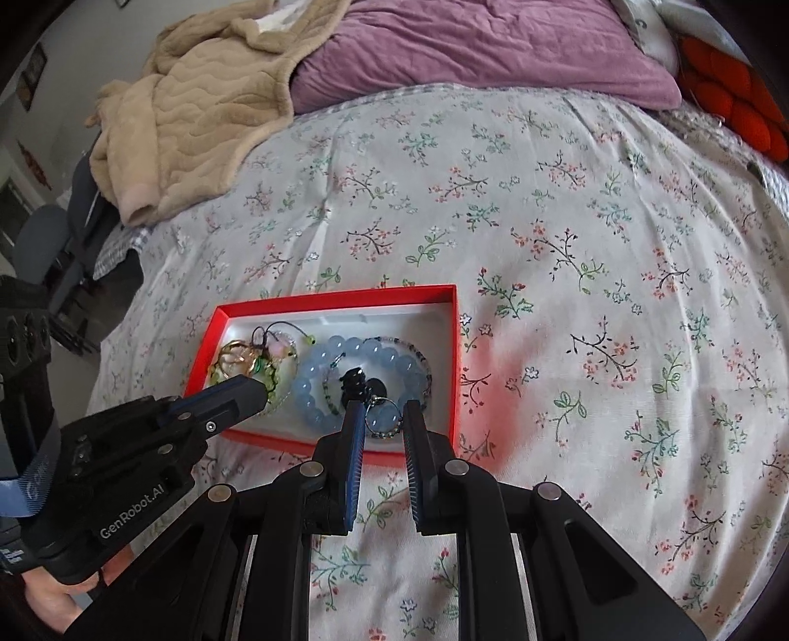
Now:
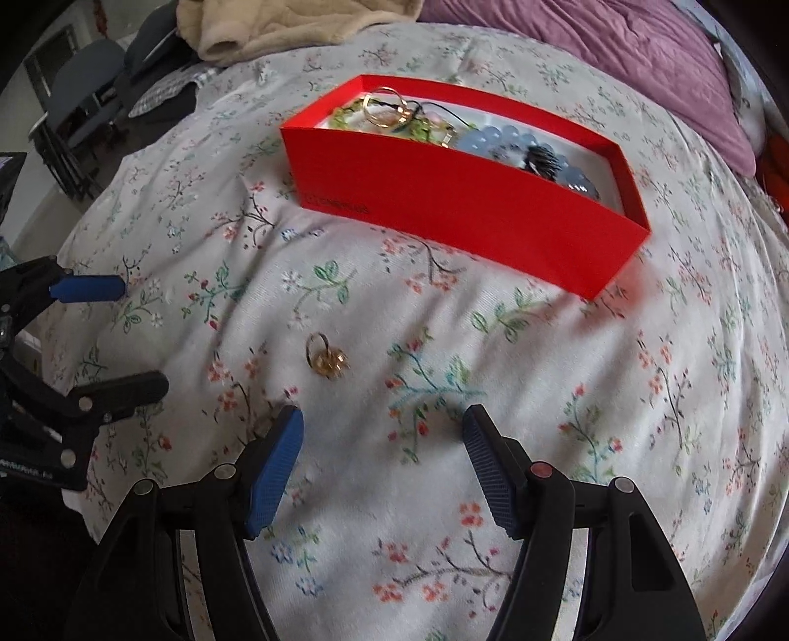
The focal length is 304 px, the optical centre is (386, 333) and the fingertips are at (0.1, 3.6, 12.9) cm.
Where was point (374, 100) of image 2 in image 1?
[231, 345]
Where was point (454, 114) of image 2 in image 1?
[297, 326]
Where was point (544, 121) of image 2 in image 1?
[375, 296]
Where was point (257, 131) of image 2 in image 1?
[183, 348]
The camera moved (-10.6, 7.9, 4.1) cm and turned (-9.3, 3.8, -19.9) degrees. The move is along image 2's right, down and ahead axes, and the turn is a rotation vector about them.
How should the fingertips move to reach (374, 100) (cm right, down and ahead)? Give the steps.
Match in image 1: (231, 345)
Lens distortion: too large to triangulate
Depth ≈ 14.6 cm
Right of the camera ≈ -0.8 cm
Down from the camera ≈ -14.3 cm
Offset = (right, down, depth) − fingertips = (-0.8, -14.3, 14.6) − (0.1, 3.6, 12.9) = (-0.9, -17.9, 1.7) cm
Is that point where the fingertips would close? no
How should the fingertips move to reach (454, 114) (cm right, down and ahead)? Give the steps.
Match in image 1: (297, 326)
Lens distortion: too large to triangulate
Depth ≈ 15.2 cm
Right of the camera ≈ 4.3 cm
Down from the camera ≈ -13.9 cm
Offset = (right, down, depth) − fingertips = (4.3, -13.9, 15.2) − (0.1, 3.6, 12.9) = (4.2, -17.5, 2.3) cm
Is that point where the fingertips would close? no
